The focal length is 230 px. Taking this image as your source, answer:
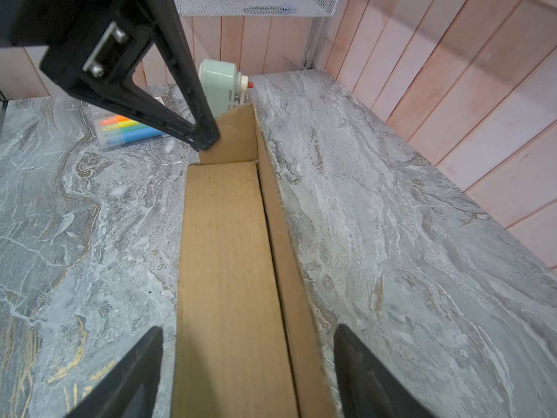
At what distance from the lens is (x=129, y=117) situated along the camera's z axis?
0.399ft

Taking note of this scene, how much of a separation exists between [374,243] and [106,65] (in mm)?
351

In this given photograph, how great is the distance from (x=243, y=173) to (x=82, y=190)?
0.920 ft

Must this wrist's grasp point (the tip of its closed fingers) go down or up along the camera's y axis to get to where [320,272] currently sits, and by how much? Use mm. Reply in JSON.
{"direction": "down", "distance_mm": 27}

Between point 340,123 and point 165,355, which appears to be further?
point 340,123

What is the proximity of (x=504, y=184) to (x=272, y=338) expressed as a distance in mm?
496

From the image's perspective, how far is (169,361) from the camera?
21.6 centimetres

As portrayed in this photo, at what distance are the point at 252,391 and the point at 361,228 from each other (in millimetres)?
306

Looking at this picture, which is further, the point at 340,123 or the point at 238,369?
the point at 340,123

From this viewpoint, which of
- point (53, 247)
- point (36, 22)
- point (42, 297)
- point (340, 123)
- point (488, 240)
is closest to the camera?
point (36, 22)

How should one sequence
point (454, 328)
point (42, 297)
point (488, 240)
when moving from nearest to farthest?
point (42, 297) < point (454, 328) < point (488, 240)

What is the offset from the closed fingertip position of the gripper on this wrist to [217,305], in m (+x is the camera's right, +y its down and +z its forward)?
(-0.015, -0.006, 0.015)

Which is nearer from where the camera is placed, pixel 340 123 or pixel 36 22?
pixel 36 22

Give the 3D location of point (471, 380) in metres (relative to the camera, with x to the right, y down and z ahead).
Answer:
(0.201, 0.169, 0.282)

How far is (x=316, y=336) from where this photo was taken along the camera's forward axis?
84mm

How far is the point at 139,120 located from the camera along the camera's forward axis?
12.5 cm

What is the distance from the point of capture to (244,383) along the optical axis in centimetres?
9.3

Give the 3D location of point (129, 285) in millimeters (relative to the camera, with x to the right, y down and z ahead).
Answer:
(-166, 80, 241)

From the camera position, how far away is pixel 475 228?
1.379 feet

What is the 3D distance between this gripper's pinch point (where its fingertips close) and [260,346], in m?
0.011

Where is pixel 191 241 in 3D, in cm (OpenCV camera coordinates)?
(-4.9, 1.7, 12.7)

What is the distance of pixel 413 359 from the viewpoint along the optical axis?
277 millimetres

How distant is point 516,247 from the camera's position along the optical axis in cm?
41.6

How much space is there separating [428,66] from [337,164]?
9.78 inches

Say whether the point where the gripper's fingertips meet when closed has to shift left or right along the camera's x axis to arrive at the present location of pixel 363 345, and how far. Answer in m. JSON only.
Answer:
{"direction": "right", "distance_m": 0.042}

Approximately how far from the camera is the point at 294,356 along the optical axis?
0.329 ft

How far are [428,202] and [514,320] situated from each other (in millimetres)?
174
